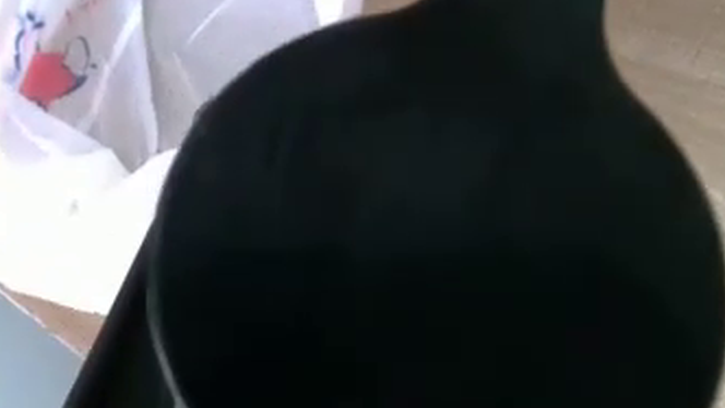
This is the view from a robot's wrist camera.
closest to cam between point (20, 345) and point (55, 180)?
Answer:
point (55, 180)
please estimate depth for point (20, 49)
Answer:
0.411 m
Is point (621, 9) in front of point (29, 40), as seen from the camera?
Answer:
yes
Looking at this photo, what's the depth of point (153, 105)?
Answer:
0.402 m
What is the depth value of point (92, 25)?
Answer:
0.433 m
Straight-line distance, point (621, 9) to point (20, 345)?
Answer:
1.166 m
